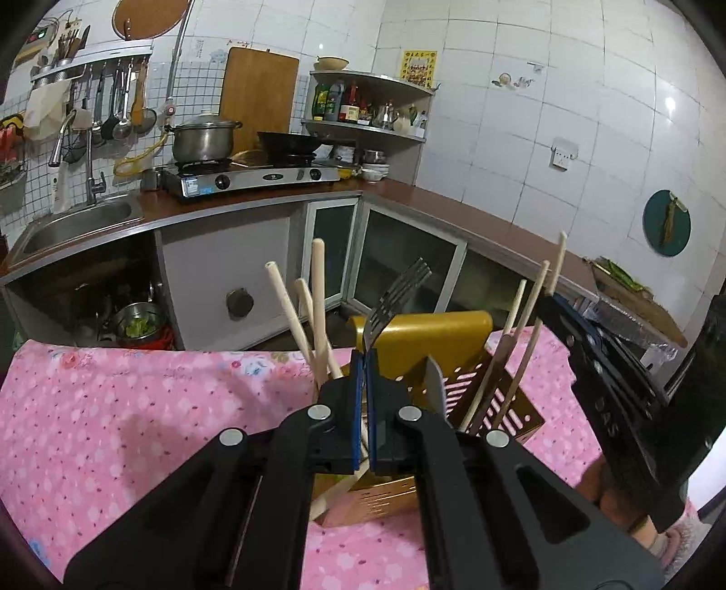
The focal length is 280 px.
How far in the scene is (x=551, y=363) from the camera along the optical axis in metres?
0.413

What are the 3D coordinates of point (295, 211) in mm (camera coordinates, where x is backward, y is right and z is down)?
(-1095, -277, -320)

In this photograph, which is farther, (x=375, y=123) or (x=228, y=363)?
(x=375, y=123)

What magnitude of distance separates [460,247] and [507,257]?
189mm

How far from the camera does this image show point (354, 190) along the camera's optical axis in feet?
3.990

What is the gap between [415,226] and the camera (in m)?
1.132

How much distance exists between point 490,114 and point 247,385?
1.659m

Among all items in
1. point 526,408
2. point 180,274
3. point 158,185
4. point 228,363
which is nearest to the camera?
point 526,408

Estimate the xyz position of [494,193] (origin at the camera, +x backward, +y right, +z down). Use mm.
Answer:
(-1383, 735, -540)

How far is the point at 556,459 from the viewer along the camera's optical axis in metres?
0.244

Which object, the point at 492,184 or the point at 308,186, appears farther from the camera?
the point at 492,184

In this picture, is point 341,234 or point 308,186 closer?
point 308,186

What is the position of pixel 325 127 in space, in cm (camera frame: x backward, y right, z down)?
(-150.9, -22.9, -99.3)

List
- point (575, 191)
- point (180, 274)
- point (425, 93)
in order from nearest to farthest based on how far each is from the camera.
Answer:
point (180, 274) → point (575, 191) → point (425, 93)

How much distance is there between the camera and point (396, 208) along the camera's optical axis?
1.164m

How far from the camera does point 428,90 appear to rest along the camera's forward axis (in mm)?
1325

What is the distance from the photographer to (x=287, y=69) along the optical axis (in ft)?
3.723

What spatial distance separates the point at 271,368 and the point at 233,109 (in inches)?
52.55

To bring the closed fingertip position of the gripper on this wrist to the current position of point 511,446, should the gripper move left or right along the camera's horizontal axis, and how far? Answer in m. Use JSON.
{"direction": "right", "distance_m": 0.037}

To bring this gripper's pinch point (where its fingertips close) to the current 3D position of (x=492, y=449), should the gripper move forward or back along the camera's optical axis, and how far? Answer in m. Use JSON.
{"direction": "back", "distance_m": 0.076}

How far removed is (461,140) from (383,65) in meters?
0.824

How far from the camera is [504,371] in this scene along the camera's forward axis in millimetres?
197

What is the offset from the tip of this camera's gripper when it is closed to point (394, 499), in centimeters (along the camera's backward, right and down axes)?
(-1.1, 2.0, 9.9)

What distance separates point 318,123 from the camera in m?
1.409

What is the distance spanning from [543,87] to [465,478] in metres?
1.715

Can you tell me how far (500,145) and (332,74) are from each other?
3.315ft

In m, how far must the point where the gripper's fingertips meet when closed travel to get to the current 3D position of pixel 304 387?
0.195
